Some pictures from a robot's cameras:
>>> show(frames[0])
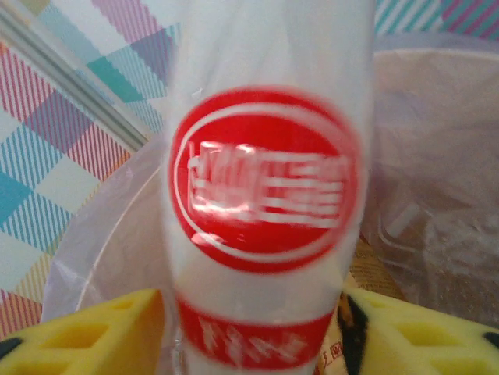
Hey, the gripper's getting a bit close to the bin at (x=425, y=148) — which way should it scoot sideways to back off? left
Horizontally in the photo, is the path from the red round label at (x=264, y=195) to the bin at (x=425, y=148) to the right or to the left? right
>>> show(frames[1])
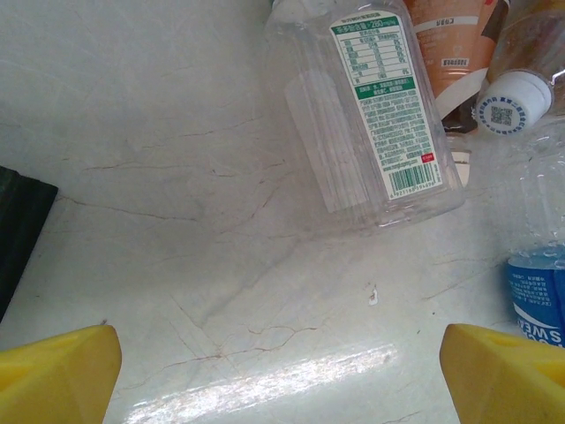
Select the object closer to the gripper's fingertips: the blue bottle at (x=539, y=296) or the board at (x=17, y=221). board
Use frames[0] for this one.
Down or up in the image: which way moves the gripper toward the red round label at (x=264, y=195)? up
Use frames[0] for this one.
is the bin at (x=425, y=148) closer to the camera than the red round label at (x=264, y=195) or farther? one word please farther
